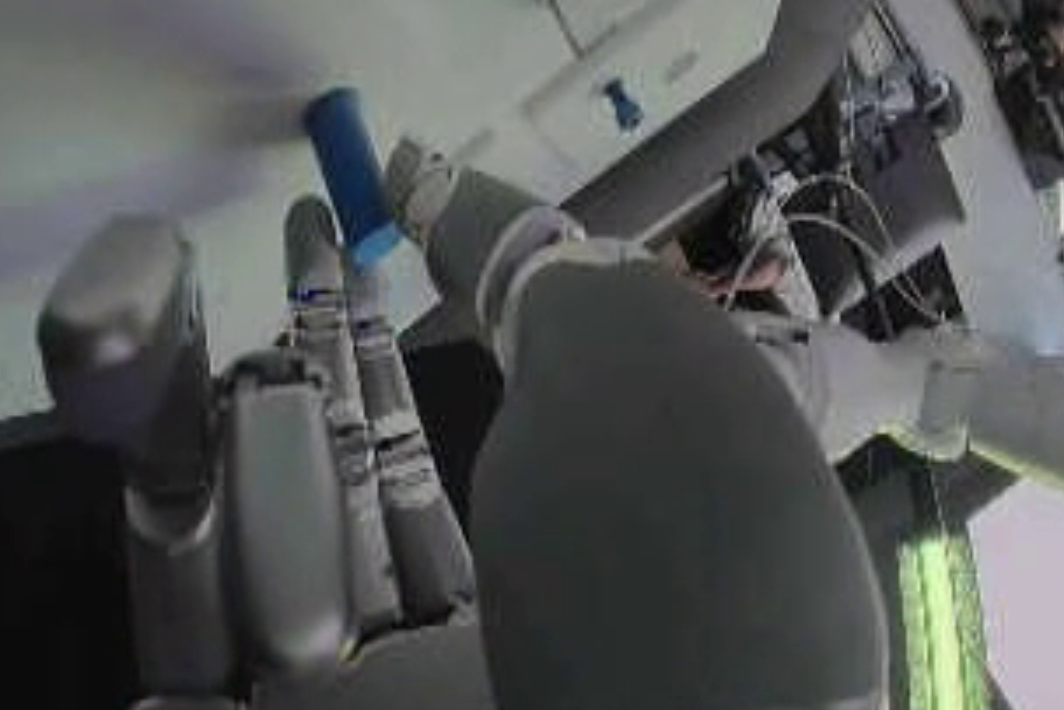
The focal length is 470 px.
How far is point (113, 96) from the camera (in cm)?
8.7
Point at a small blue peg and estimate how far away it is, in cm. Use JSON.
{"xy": [348, 176], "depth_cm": 11.8}
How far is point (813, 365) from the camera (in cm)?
33.8
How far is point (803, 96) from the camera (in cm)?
49.6
